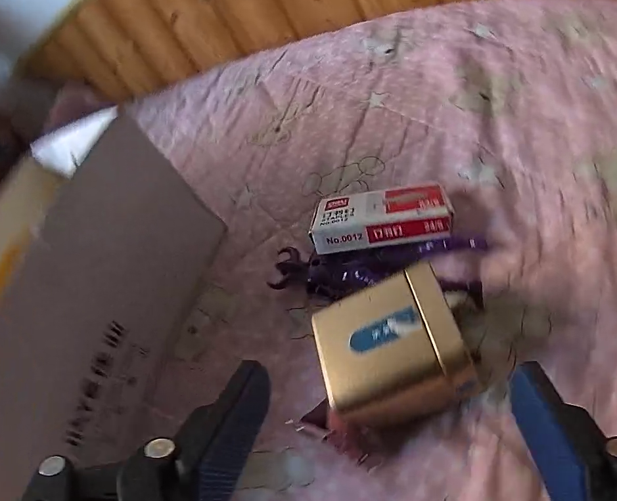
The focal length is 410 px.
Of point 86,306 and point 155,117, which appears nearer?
point 86,306

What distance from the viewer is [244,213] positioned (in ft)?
0.973

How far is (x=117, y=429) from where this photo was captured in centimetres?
22.0

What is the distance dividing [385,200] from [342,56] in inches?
9.35

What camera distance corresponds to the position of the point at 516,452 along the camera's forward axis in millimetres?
128

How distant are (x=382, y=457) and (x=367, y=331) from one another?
0.202 ft

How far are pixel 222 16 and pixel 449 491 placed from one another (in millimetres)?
547

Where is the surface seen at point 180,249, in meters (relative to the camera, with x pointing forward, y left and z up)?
(0.262, 0.087, 0.001)

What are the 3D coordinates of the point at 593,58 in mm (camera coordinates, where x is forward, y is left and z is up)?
(222, -205, 150)

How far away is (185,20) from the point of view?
18.94 inches

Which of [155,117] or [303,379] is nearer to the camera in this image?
[303,379]

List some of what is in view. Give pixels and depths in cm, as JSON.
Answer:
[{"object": "gold tin", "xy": [390, 353], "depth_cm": 13.3}, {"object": "pink binder clip", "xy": [338, 429], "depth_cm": 14.2}]

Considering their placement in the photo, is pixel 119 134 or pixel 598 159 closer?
pixel 598 159

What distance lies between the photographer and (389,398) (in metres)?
0.129

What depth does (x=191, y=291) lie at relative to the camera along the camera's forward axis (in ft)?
0.897

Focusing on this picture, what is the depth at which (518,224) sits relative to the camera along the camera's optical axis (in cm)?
18.4

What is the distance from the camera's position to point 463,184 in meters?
0.215

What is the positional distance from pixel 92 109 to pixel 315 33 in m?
0.501
